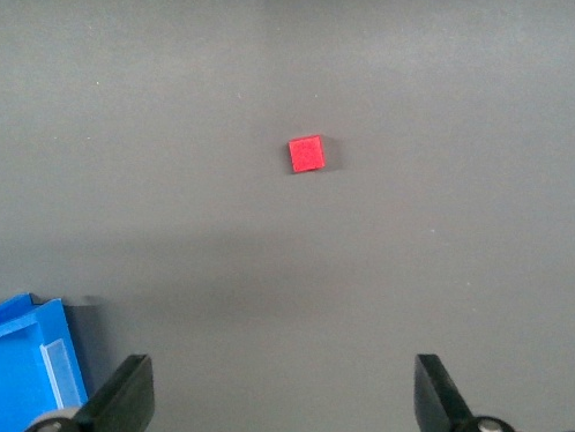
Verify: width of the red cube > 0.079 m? no
